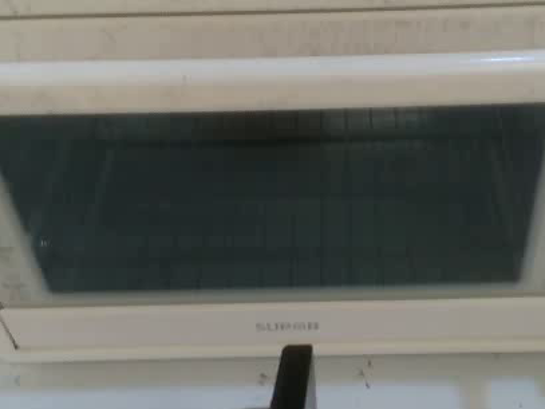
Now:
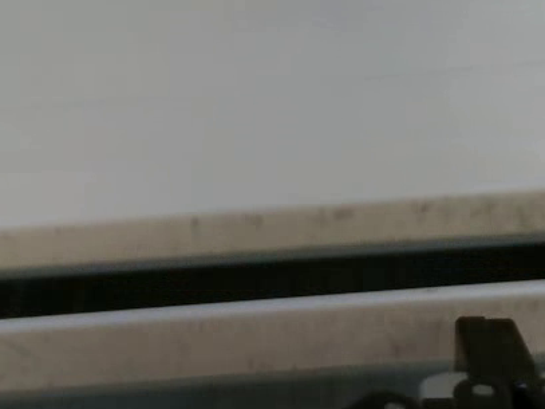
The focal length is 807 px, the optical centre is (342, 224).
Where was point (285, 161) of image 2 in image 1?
out of view
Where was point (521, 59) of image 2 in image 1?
out of view
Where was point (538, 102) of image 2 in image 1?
out of view
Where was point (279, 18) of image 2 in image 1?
out of view
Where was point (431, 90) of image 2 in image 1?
out of view
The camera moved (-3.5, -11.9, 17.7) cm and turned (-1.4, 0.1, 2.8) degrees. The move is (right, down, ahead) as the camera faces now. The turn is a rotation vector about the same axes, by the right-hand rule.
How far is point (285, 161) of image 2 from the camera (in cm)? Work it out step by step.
Same point in image 1: out of view, so can't triangulate
Estimated depth ≈ 22.4 cm
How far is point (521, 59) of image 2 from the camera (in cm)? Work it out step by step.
Same point in image 1: out of view, so can't triangulate
Estimated depth ≈ 25.0 cm
